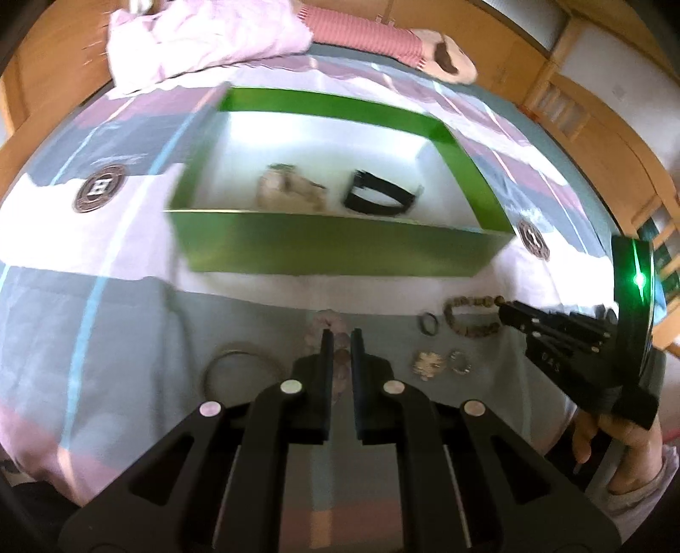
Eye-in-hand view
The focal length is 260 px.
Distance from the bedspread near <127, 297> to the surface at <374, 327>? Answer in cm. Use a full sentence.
The actual distance between the surface at <374, 327> and the bedspread near <127, 297> is close to 20.4cm.
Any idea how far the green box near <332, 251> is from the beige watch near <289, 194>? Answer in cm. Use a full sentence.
The green box near <332, 251> and the beige watch near <289, 194> sit about 6.6cm from each other.
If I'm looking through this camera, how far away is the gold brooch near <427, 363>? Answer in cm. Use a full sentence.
As far as I can tell, the gold brooch near <427, 363> is 18.4cm from the camera.
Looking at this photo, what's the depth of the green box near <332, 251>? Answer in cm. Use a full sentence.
Along the camera's viewing axis, the green box near <332, 251> is 18.4cm out.
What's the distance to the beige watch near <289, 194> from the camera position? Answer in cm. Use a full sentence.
The beige watch near <289, 194> lies at roughly 20.8cm from the camera.
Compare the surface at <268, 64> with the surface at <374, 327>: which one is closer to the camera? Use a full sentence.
The surface at <268, 64> and the surface at <374, 327> differ in depth, and the closer of them is the surface at <374, 327>.
